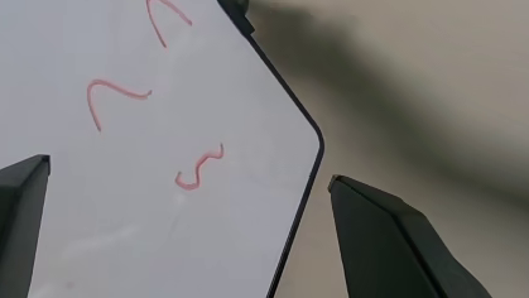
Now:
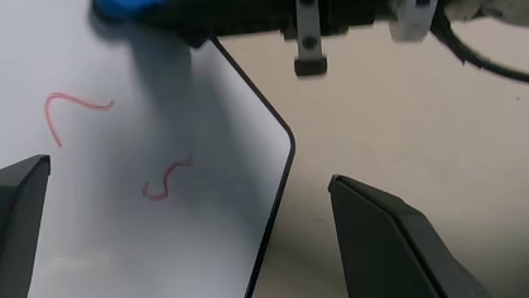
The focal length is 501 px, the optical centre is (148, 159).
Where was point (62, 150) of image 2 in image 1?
[101, 135]
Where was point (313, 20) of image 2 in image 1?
moved
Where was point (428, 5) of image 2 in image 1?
moved
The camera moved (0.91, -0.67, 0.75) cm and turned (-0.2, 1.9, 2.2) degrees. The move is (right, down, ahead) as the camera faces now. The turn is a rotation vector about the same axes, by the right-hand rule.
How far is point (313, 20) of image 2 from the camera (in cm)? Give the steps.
Same point in image 1: it moved, so can't triangulate
Depth by eye ~ 21.8 cm
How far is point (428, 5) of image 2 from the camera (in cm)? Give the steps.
Same point in image 1: it moved, so can't triangulate
Depth by eye ~ 19.7 cm
